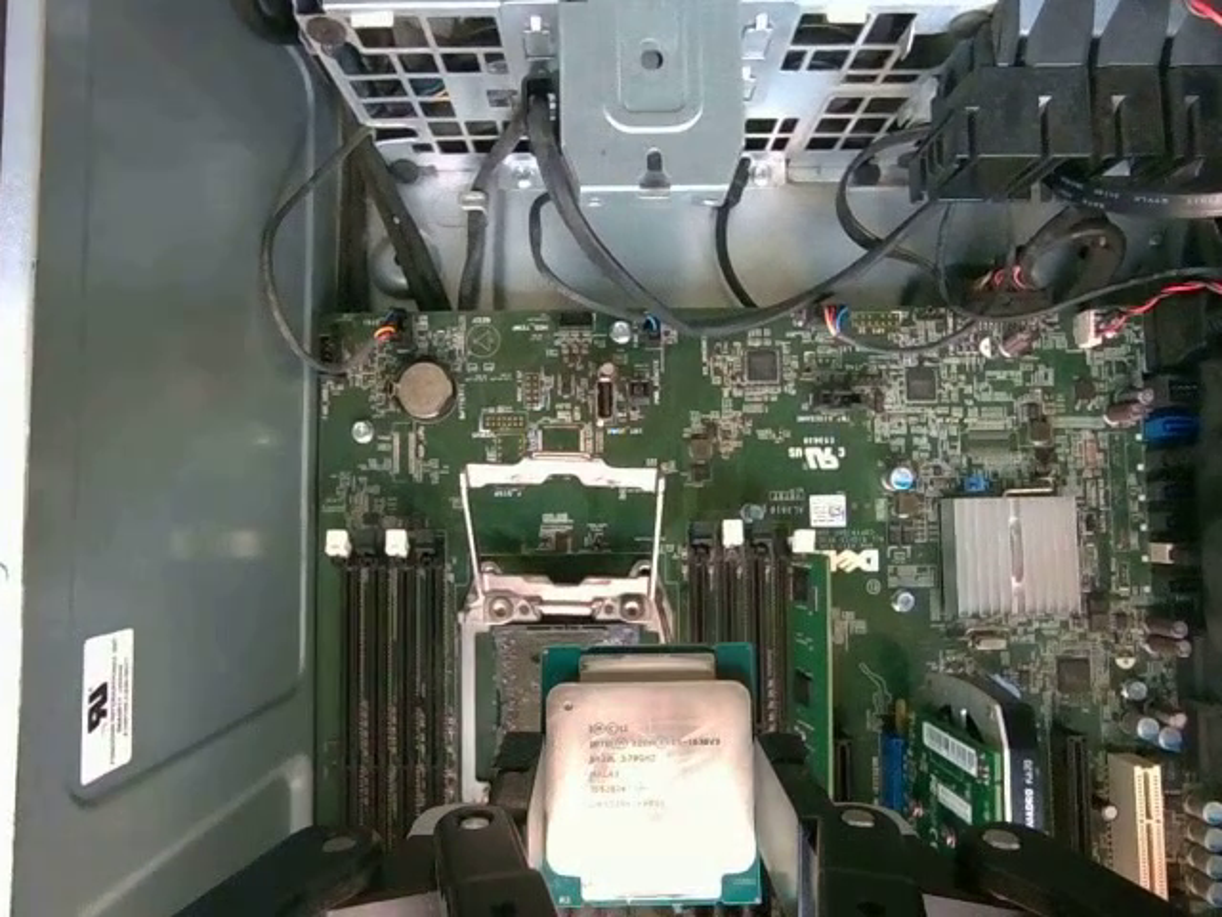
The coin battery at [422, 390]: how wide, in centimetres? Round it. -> 2 cm
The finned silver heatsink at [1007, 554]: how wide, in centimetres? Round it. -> 5 cm
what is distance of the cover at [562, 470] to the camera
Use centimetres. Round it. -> 27 cm
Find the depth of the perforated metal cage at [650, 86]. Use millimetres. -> 199 mm
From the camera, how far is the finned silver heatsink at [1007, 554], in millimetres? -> 262 mm
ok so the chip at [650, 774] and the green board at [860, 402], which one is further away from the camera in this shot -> the green board
